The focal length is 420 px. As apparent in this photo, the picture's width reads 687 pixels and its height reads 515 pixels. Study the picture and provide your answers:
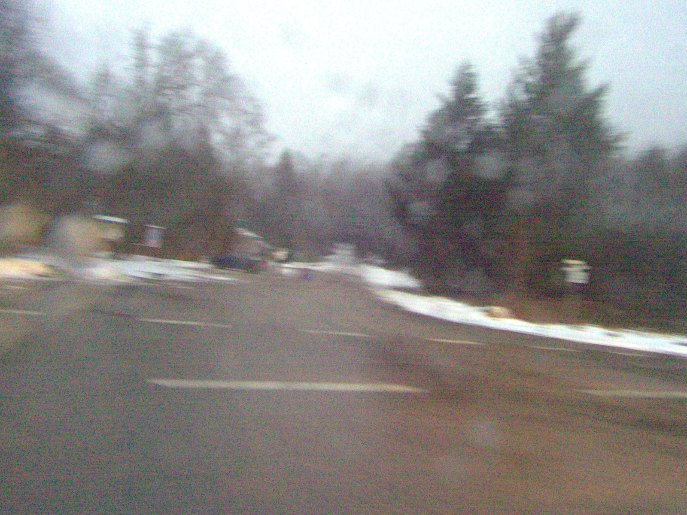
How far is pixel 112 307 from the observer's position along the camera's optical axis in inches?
351

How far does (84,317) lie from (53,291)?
3568 millimetres

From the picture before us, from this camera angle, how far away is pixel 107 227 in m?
25.0

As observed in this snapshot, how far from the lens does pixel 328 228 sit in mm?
58489

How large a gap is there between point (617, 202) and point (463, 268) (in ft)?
42.3

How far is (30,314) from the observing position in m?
7.24

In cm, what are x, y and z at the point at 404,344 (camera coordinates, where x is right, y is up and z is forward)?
(124, -171, 851)

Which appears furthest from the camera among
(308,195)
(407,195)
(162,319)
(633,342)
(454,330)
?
(308,195)

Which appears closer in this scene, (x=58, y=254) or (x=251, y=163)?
(x=58, y=254)

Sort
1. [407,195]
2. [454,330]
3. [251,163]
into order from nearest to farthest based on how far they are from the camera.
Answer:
[454,330] → [251,163] → [407,195]

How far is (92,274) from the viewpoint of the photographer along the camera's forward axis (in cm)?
1441

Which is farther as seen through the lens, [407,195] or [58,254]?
[407,195]

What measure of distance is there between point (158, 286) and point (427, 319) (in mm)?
9002

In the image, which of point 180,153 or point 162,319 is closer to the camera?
point 162,319

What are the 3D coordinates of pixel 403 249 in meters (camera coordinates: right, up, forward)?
(4.87, 0.57, 33.84)

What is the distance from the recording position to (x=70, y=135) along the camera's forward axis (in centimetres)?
1798

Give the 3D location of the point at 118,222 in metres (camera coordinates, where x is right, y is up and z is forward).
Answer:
(-12.93, 1.89, 25.25)

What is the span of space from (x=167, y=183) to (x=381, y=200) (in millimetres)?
15611

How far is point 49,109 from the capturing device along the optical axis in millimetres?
18050

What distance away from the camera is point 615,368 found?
28.3 feet

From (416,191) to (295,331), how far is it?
26273 mm

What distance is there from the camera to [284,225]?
60.5 metres

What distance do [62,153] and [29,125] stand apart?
5770 millimetres
